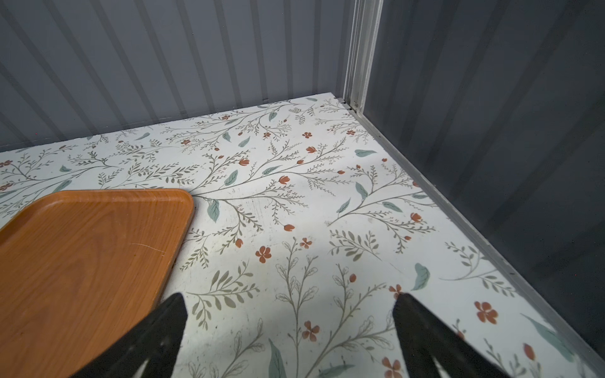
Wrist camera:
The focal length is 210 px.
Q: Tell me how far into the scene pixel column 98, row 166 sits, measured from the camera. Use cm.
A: 33cm
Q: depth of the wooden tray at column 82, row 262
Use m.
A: 0.22m
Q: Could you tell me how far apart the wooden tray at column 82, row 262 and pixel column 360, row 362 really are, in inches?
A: 11in
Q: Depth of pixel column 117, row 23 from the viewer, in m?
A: 0.32m
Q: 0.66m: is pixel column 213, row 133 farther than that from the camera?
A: nope
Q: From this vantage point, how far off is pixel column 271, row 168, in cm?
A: 31cm
